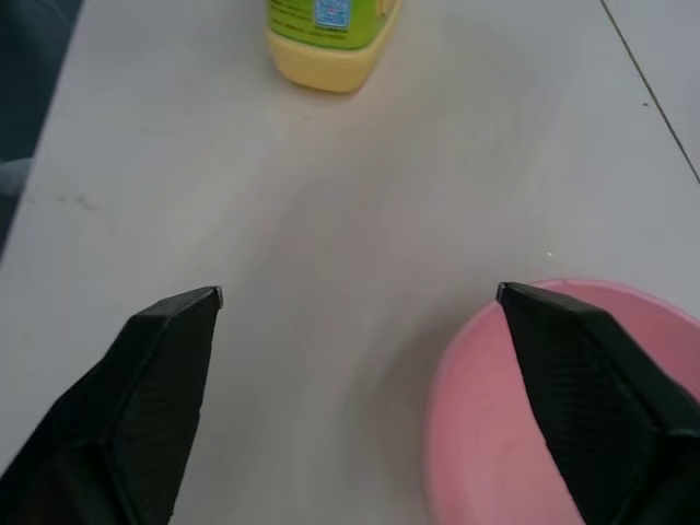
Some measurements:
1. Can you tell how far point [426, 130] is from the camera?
25.6 centimetres
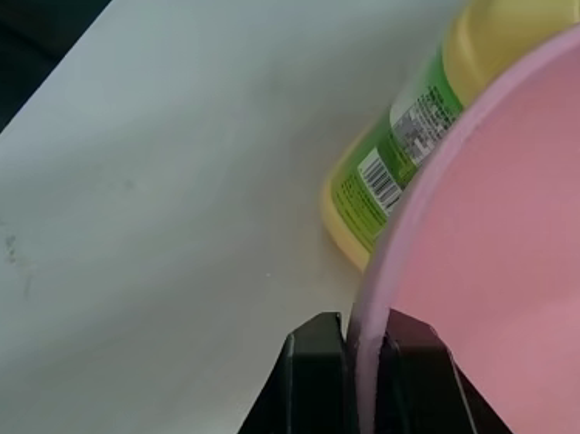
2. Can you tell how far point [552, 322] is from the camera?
13.4 centimetres
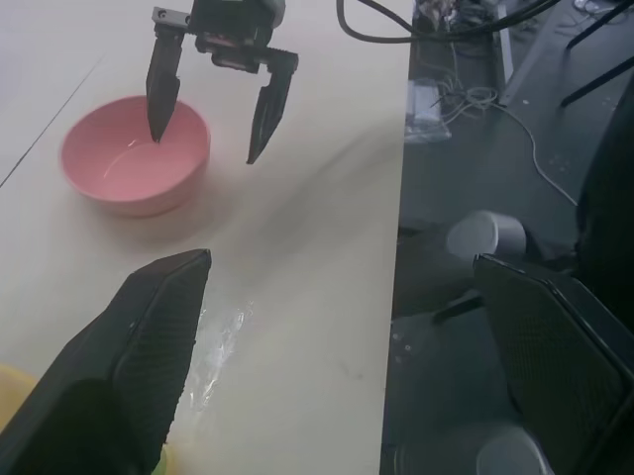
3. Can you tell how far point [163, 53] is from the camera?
26.9 centimetres
